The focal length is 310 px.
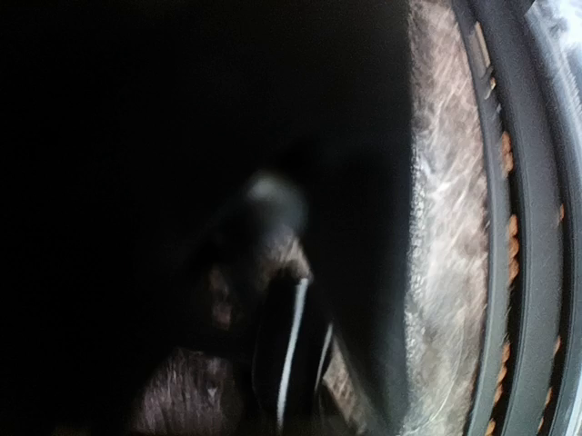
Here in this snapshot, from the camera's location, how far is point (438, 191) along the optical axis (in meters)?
0.105

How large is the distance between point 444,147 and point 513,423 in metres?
0.118

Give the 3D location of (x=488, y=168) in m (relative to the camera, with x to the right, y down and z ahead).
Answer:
(0.080, -0.020, 0.103)

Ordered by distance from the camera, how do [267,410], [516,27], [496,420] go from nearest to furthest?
[267,410] → [496,420] → [516,27]

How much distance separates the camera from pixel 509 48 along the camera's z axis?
0.359 feet

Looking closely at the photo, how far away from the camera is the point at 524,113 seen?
0.104m

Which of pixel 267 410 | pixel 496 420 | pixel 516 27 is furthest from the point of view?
pixel 516 27

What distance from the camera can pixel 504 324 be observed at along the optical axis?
0.093m

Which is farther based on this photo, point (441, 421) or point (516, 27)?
point (516, 27)

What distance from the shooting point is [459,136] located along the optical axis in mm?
107

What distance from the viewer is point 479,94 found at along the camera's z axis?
108 mm

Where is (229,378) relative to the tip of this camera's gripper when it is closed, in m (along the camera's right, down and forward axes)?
(-0.022, 0.006, 0.012)

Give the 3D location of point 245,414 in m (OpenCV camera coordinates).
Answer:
(-0.014, 0.072, 0.099)

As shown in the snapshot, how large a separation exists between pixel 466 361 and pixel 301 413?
68mm

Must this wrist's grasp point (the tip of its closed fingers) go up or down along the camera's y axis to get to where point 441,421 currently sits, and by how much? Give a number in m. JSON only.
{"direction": "down", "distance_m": 0.024}

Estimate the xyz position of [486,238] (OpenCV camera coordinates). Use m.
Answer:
(0.075, 0.007, 0.099)

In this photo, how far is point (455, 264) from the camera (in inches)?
3.92

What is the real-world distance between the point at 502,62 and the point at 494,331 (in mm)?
119

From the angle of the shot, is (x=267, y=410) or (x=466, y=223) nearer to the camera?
(x=267, y=410)

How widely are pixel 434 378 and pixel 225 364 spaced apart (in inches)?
3.00

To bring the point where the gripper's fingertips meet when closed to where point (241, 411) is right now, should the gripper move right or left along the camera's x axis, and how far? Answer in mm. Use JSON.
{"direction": "left", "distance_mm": 18}

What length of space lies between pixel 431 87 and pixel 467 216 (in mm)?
55

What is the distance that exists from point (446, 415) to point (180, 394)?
0.102 meters

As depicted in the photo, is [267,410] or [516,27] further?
[516,27]

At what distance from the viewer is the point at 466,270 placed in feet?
0.324

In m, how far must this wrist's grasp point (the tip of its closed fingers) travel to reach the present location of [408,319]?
0.046

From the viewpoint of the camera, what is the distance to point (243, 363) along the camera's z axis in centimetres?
10.2
